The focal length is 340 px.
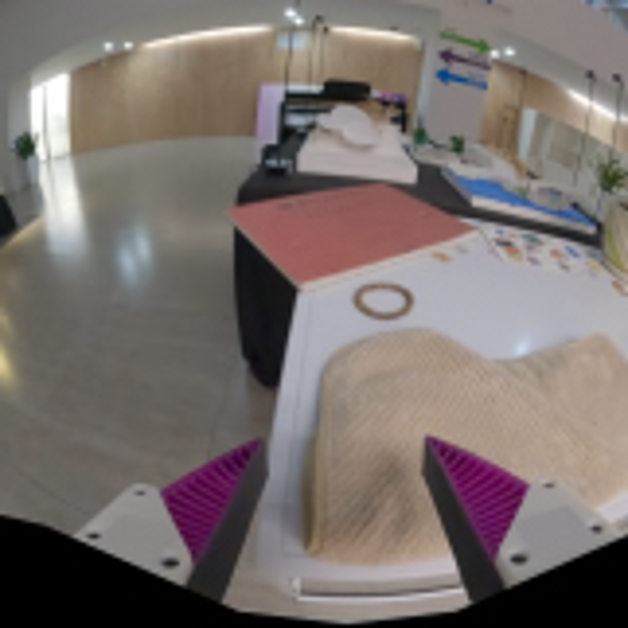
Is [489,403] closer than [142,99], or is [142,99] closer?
[489,403]

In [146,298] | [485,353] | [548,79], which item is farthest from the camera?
[548,79]

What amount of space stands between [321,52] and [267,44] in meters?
0.920

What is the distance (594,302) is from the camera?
1.437ft

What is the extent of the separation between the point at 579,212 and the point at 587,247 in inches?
13.81

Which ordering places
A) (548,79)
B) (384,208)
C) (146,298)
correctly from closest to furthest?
(384,208) < (146,298) < (548,79)

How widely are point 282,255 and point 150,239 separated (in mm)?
2197

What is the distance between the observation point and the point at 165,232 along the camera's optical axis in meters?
2.364

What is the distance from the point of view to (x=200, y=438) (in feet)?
3.686

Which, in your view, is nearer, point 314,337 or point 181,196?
point 314,337

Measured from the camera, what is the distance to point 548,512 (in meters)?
0.068

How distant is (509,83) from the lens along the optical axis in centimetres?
410.2

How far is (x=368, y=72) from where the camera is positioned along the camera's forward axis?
14.580 ft

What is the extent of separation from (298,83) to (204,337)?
16.290 ft

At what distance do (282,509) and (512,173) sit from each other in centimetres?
103.8

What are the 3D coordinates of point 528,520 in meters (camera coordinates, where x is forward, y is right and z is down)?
(0.068, 0.059, 0.059)

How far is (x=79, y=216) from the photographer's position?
2677 millimetres

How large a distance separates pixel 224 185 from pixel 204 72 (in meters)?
3.242

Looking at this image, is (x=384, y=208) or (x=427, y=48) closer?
(x=384, y=208)

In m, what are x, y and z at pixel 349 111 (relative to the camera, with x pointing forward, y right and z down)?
(0.966, 0.099, -0.659)

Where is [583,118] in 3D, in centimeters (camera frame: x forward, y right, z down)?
(404.7, 496.6, -377.3)

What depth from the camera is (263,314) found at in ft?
3.376

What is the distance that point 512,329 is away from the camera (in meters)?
0.372
